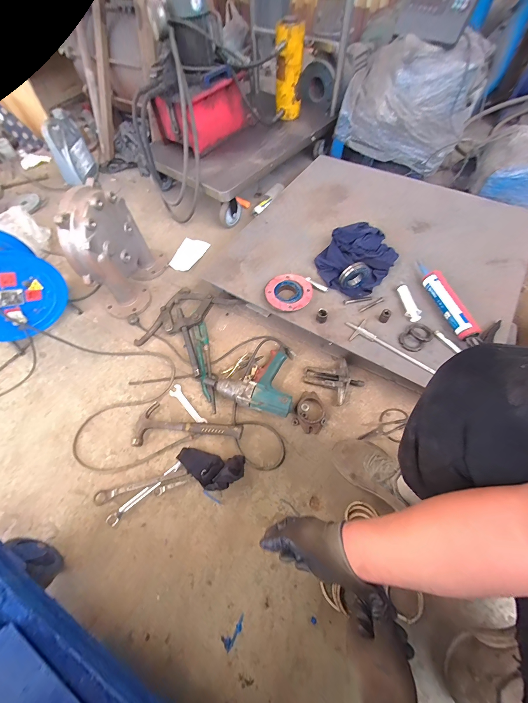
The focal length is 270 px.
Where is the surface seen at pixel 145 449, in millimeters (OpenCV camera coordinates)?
(-345, 284, 784)

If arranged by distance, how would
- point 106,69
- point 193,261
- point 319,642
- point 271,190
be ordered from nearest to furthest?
point 319,642 < point 193,261 < point 271,190 < point 106,69

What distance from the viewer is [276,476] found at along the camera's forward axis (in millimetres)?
746

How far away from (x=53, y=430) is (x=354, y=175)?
156.5 cm

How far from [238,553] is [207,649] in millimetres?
174

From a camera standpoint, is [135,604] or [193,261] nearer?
[135,604]

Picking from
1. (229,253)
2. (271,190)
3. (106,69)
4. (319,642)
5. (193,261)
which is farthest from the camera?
(106,69)

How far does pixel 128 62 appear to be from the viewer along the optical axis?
1.321 meters

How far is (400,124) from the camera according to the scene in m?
1.148

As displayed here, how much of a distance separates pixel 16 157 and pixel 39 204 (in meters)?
0.519

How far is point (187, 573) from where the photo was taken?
0.646 metres

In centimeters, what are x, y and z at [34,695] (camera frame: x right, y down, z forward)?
(-34.0, 50.8, 39.8)

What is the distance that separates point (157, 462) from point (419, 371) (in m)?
0.790

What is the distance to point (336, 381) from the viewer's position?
85.2 cm

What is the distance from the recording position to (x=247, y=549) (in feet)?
2.181

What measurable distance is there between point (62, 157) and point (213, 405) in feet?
5.026

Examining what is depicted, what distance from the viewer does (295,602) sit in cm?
61.5

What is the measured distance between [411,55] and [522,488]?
58.48 inches

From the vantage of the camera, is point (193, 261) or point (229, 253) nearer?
point (229, 253)

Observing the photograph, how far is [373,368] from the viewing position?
89.2 centimetres

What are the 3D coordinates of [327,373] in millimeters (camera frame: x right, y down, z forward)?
(206, 72, 871)

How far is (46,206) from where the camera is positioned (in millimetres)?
1432

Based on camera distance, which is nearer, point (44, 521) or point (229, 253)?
point (44, 521)
